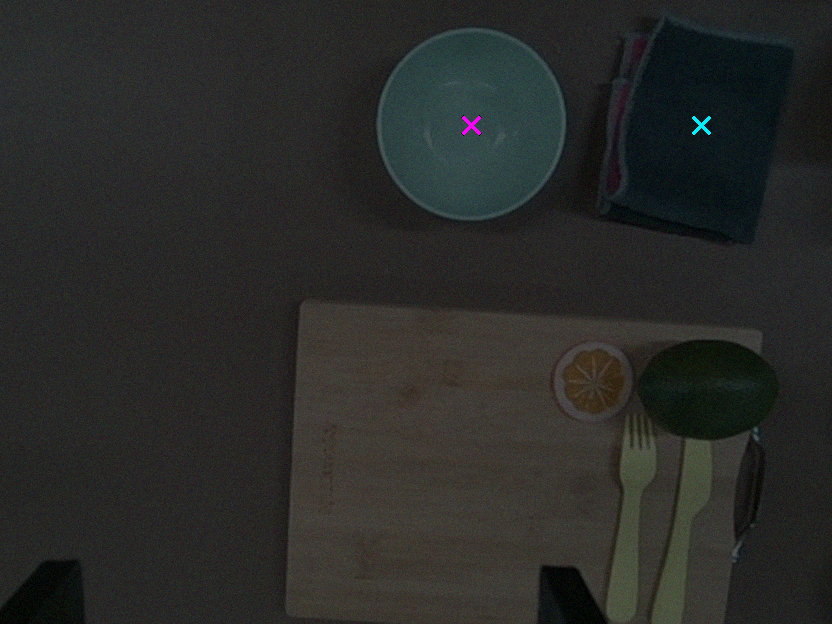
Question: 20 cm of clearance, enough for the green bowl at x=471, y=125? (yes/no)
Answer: Yes

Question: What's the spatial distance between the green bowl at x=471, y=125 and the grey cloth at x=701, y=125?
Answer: Around 15.6 cm

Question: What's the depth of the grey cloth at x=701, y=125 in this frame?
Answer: Around 52.3 cm

